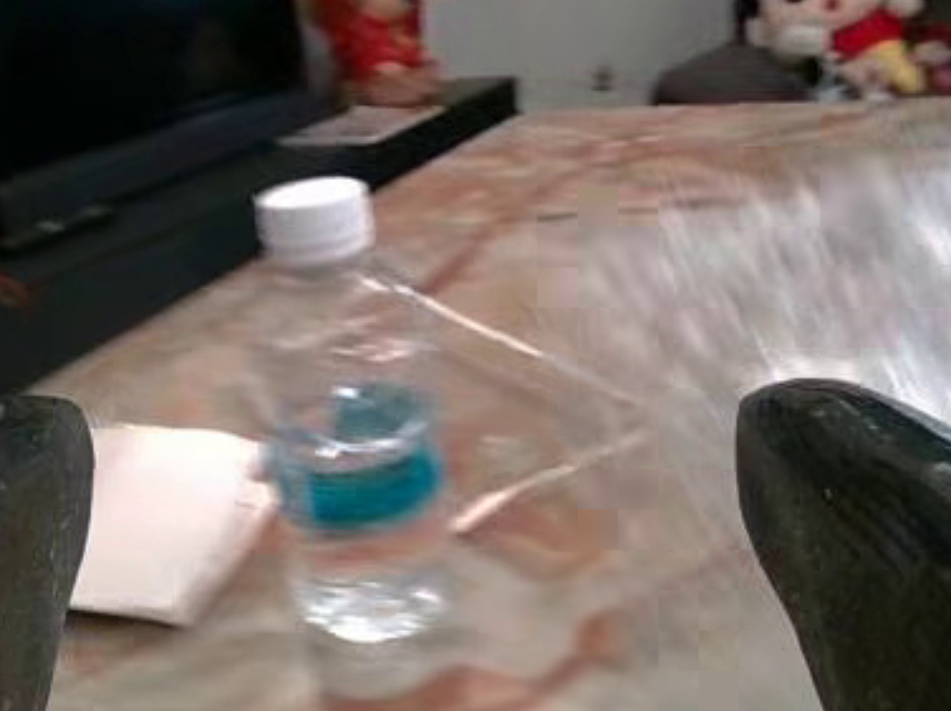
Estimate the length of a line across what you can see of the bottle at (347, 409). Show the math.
True span ≈ 4.6 cm
Endpoints: (271, 419), (431, 400)
Apparent span = √((431 − 271)² + (419 − 400)²) = 161 px
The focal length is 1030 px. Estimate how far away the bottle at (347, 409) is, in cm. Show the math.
Distance from the camera = focal length × true span ÷ apparent span = 1030 × 4.6 ÷ 161 = 29.4 cm
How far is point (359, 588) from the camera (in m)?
0.303
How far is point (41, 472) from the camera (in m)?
0.086
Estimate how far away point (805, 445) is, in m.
0.089
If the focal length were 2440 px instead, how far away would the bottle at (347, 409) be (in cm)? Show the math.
Distance from the camera = focal length × true span ÷ apparent span = 2440 × 4.6 ÷ 161 = 69.7 cm
